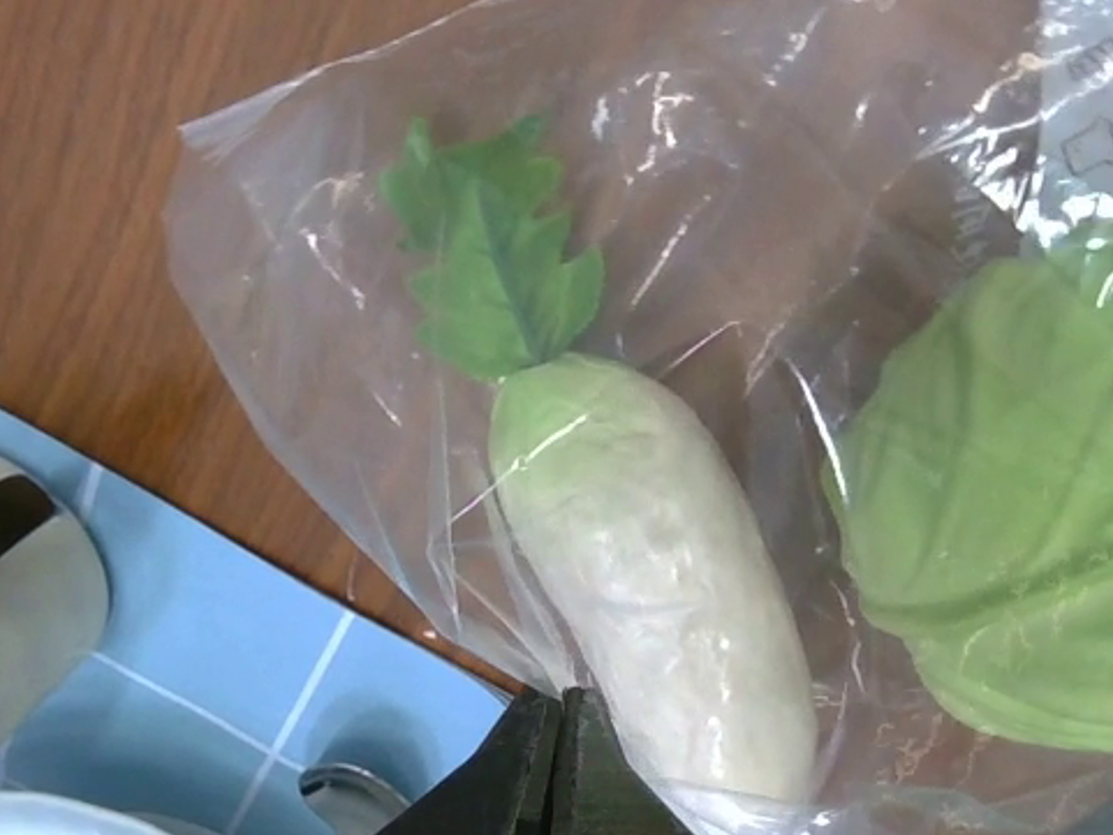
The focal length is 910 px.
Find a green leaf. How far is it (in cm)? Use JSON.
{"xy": [484, 202], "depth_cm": 20.7}
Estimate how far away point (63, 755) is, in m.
0.317
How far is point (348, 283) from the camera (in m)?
0.222
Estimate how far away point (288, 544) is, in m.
0.263
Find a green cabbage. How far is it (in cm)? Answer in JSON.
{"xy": [1086, 491], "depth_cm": 14.7}
